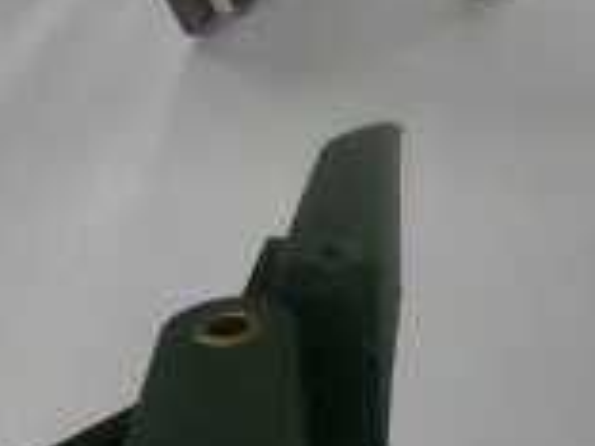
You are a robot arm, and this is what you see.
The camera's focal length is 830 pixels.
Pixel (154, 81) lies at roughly 29 centimetres from the camera.
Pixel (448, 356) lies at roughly 18 centimetres from the camera.
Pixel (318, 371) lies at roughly 8 centimetres from the camera.
